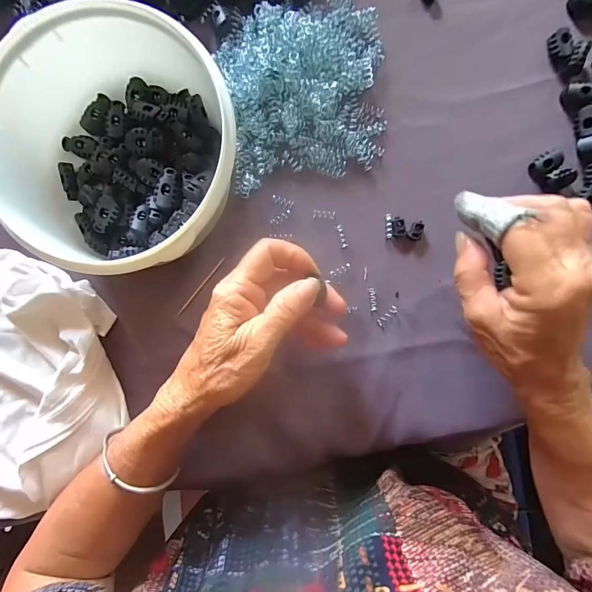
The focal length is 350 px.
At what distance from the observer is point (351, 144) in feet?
0.961

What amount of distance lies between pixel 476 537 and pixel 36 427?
335 mm

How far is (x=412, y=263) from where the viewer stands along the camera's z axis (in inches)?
11.73

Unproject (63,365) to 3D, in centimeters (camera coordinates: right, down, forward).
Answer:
(-17.7, 5.3, 24.7)

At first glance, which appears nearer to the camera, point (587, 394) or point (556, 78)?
point (587, 394)

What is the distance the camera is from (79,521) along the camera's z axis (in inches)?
8.74

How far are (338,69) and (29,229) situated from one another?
9.95 inches

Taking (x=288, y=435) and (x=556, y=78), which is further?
(x=556, y=78)

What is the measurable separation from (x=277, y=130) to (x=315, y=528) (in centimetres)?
31.0

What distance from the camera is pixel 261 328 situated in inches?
8.35

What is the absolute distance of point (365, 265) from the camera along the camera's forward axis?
0.974ft

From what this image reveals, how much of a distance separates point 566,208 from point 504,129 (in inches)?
4.44

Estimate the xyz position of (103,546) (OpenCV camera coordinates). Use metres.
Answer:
(-0.141, 0.184, 0.233)

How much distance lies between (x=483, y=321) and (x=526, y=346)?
26 millimetres

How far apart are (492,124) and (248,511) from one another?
0.367m

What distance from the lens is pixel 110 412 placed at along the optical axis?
0.875 feet

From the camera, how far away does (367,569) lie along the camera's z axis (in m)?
0.203

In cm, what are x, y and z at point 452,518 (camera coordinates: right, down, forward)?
(11.3, 16.4, 25.8)

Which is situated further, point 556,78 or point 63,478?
point 556,78

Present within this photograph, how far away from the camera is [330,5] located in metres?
0.293

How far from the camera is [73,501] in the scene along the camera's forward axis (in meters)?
0.226
